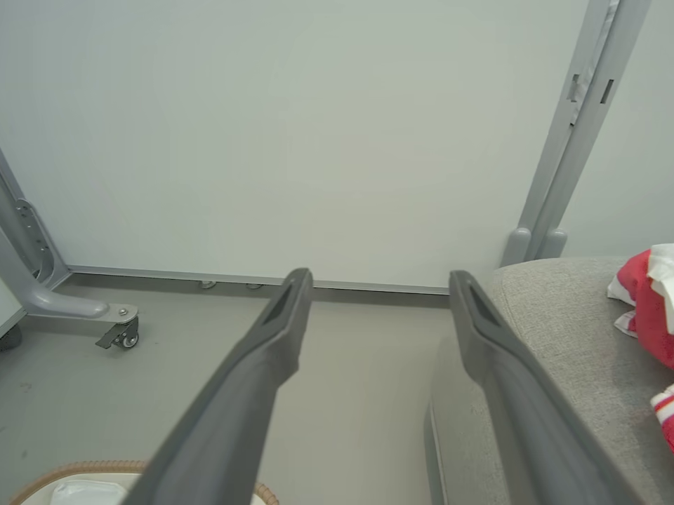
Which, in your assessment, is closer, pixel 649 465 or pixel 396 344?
pixel 649 465

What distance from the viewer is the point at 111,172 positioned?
63.3cm

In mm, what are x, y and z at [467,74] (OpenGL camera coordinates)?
(187, 256, -476)

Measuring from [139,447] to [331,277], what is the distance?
0.417 m

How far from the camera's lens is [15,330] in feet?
2.285

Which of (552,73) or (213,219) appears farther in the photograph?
(213,219)

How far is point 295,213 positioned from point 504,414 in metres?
0.592

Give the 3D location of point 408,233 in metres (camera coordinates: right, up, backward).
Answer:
(0.135, 0.034, -0.636)

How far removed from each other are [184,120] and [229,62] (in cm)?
12.1

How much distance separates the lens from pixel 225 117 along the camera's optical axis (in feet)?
1.818

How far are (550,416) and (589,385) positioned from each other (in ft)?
0.759

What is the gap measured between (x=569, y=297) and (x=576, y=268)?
2.14 inches

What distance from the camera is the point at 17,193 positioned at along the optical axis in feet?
2.209

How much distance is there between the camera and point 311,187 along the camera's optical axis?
606 millimetres

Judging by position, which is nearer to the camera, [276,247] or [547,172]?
[547,172]

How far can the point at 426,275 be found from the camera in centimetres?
68.6

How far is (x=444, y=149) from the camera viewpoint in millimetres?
540

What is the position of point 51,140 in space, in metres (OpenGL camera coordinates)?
(-0.484, 0.191, -0.609)

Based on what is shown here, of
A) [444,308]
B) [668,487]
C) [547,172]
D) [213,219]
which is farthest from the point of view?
[444,308]

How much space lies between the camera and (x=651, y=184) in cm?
51.9

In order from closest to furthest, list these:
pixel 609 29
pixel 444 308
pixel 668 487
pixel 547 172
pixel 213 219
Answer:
pixel 668 487
pixel 609 29
pixel 547 172
pixel 213 219
pixel 444 308

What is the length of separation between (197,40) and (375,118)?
273mm

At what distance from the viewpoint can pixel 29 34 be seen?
1.672 ft
